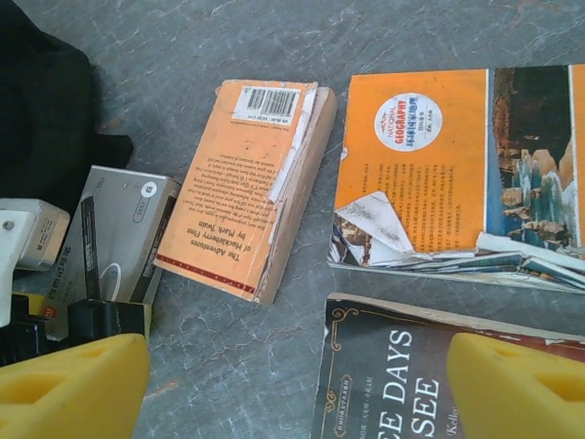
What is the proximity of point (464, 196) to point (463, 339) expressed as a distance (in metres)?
0.18

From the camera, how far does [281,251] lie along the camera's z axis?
27.1 cm

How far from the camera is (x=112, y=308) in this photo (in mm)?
235

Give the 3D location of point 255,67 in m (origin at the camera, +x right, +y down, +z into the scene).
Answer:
(-0.039, -0.142, 0.340)

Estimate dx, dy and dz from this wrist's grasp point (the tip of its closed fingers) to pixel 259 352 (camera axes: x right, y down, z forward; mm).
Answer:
(-29, 68, 177)

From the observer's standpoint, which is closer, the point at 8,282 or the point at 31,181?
the point at 8,282

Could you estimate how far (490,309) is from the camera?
0.23 metres

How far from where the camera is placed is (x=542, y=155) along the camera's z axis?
0.784ft

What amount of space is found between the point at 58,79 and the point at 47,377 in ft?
1.19

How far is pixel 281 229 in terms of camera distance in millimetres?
267

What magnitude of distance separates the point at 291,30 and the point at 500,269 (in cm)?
27.5

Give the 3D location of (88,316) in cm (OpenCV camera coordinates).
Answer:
(-13.4, 6.5, 22.9)

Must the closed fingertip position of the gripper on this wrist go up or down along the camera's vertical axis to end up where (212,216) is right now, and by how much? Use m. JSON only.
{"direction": "up", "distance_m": 0.035}

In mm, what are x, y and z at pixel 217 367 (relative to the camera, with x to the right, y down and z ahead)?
(-62, 117, 277)

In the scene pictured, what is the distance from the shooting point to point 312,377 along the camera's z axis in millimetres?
256

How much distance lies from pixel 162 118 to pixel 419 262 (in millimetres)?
278

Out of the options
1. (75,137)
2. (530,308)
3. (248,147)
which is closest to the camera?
(530,308)

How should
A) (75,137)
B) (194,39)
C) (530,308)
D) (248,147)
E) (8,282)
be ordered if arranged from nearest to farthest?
1. (8,282)
2. (530,308)
3. (248,147)
4. (75,137)
5. (194,39)

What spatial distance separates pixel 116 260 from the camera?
0.29 m

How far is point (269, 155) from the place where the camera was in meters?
0.28

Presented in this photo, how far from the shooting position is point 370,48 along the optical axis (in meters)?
0.31

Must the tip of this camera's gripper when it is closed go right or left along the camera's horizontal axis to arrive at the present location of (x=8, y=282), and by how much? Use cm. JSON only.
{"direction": "left", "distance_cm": 16.6}

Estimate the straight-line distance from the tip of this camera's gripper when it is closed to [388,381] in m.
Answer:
0.16

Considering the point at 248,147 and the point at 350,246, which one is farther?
the point at 248,147

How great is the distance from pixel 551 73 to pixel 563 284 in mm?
151

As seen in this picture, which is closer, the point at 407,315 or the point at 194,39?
the point at 407,315
